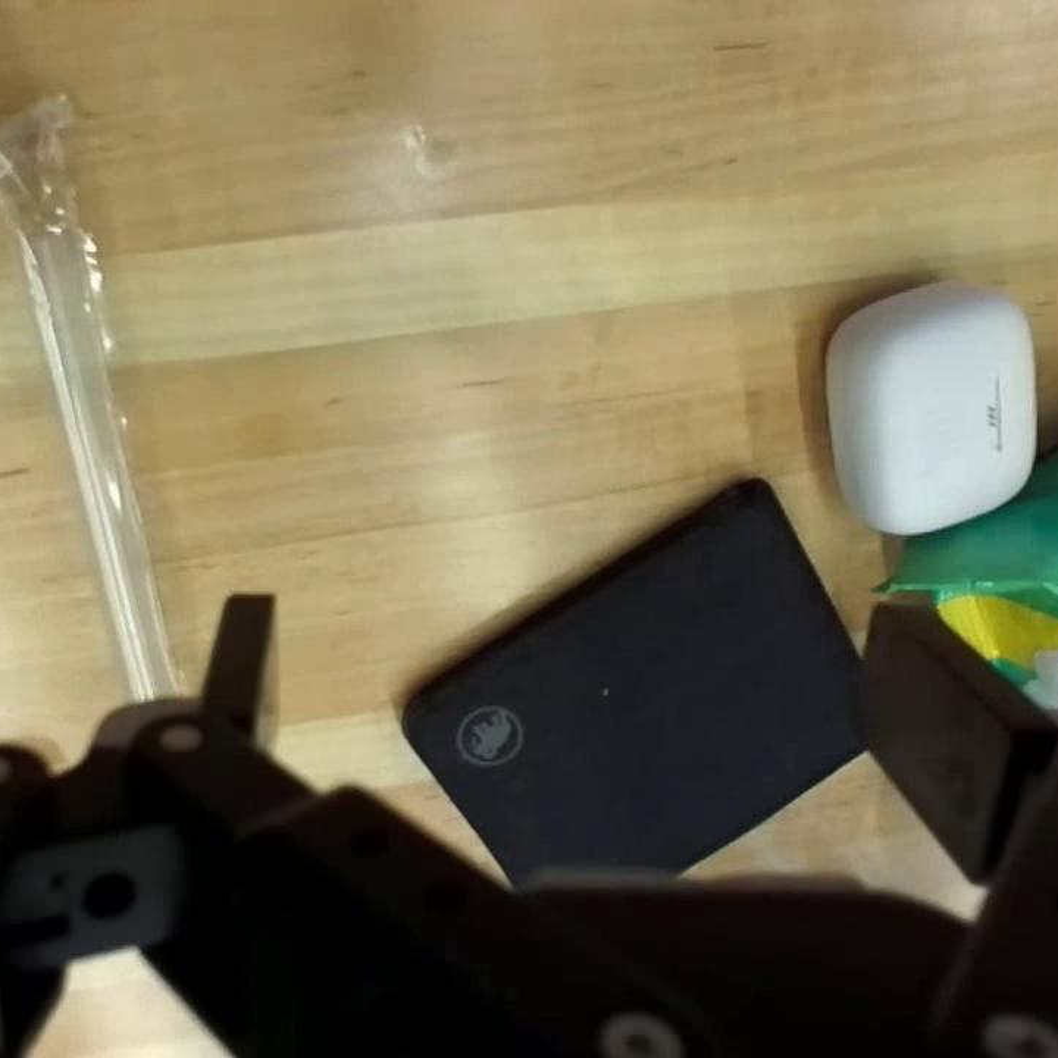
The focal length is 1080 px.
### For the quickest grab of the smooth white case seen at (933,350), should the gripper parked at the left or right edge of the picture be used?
Right

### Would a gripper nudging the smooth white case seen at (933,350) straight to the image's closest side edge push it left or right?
Right

